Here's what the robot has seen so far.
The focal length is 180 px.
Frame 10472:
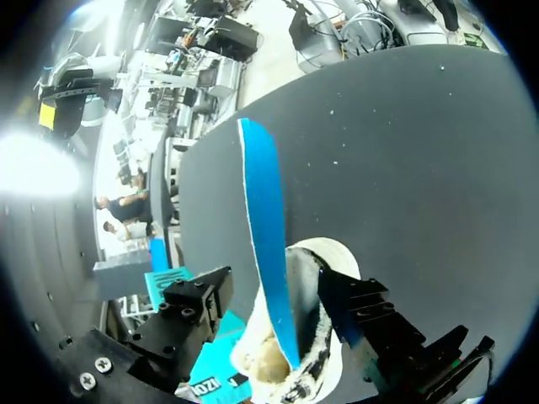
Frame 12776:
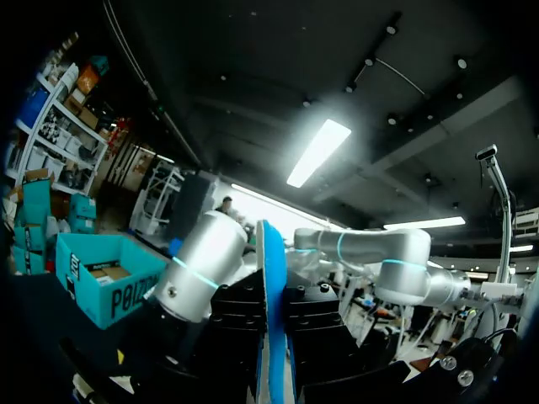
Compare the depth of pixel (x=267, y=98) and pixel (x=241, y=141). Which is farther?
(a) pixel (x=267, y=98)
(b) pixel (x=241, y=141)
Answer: (b) pixel (x=241, y=141)
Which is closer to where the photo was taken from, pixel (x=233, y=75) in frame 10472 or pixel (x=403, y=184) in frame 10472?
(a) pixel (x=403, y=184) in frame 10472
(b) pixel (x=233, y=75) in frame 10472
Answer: (a) pixel (x=403, y=184) in frame 10472
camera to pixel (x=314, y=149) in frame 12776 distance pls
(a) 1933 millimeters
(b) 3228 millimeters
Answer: (a) 1933 millimeters
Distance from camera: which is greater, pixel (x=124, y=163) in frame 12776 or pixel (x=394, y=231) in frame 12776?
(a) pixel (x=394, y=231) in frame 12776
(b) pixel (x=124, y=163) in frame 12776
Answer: (b) pixel (x=124, y=163) in frame 12776
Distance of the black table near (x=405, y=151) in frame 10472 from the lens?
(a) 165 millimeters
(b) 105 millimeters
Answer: (b) 105 millimeters
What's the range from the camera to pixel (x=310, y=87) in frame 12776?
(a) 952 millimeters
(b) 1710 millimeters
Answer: (b) 1710 millimeters
